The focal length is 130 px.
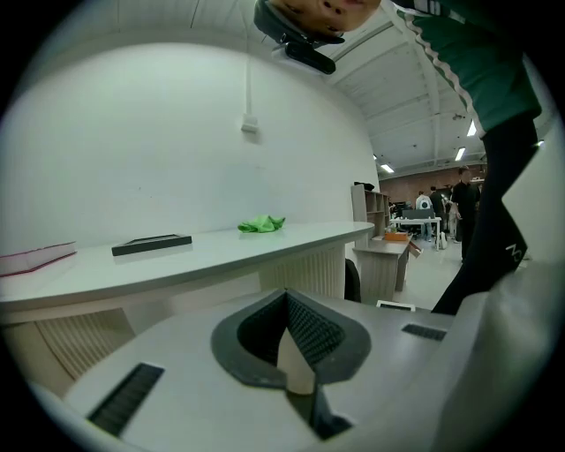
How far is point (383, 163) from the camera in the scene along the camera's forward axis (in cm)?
347.9

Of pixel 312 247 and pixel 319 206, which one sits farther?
pixel 319 206

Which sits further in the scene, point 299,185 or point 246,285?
point 299,185

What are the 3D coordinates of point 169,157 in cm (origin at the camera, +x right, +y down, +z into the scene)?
(-49.3, -29.1, 43.7)

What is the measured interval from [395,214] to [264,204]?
4.053 metres

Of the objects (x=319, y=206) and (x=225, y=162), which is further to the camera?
(x=319, y=206)

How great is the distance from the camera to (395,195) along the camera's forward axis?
449.5 centimetres

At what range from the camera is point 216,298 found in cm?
54.1

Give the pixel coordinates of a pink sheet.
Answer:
(34, 259)

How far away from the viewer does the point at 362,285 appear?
1.175m

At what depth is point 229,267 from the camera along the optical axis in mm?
117

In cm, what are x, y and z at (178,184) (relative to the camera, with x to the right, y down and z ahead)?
(-44.1, -17.2, 46.8)

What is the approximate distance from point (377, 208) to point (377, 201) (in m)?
0.087

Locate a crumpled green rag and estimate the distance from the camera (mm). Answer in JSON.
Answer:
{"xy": [261, 223], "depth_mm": 351}

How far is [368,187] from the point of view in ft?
3.679

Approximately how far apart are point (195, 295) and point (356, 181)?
1.561 m

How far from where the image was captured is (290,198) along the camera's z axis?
770 millimetres

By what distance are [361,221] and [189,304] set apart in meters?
1.371

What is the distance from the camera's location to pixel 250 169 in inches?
25.30
